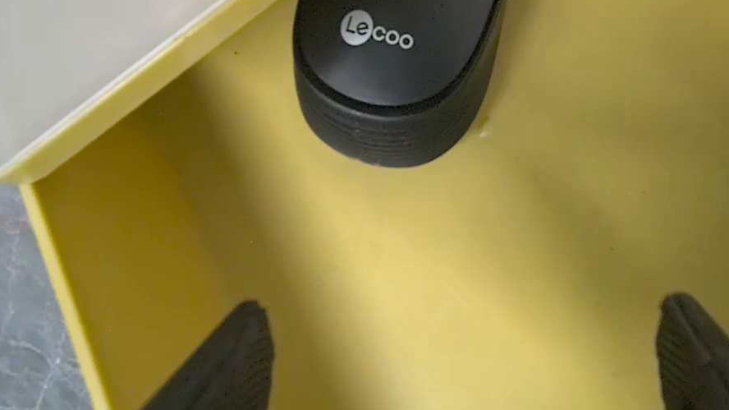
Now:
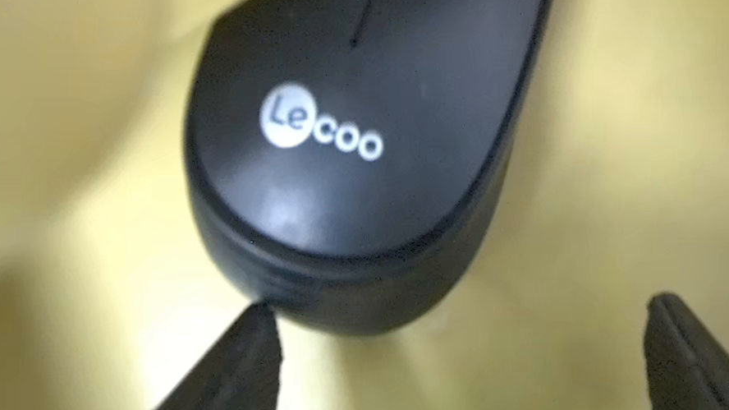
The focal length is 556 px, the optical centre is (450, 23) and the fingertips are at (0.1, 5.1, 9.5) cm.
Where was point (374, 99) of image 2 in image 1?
[407, 14]
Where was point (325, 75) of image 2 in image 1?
[376, 3]
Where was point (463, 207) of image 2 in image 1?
[464, 74]
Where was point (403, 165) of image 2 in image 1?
[426, 51]
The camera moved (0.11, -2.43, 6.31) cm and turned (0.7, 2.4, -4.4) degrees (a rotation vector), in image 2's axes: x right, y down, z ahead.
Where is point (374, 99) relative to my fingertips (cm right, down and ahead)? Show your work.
Match in image 1: (407, 14)
Lens distortion: small, but non-square pixels can throw off triangulation
Estimated depth ≈ 9.1 cm
Right of the camera = (x − centre x) × depth / focal length = (374 − 450) × 9.1 / 556 = -1.2 cm
Down from the camera = (y − centre y) × depth / focal length = (99 − 23) × 9.1 / 556 = 1.2 cm
From the fingertips = (right, down, depth) − fingertips = (-1.2, 1.2, 9.1) − (0.1, 5.1, 9.5) = (-1.3, -3.9, -0.4) cm
Would closing now pinch that exact spot? no
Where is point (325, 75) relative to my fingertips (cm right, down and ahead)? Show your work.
Match in image 1: (376, 3)
Lens distortion: small, but non-square pixels can throw off triangulation
Estimated depth ≈ 9.2 cm
Right of the camera = (x − centre x) × depth / focal length = (325 − 450) × 9.2 / 556 = -2.1 cm
Down from the camera = (y − centre y) × depth / focal length = (75 − 23) × 9.2 / 556 = 0.9 cm
From the fingertips = (right, down, depth) − fingertips = (-2.1, 0.9, 9.2) − (0.1, 5.1, 9.5) = (-2.2, -4.2, -0.3) cm
Would closing now pinch that exact spot? no
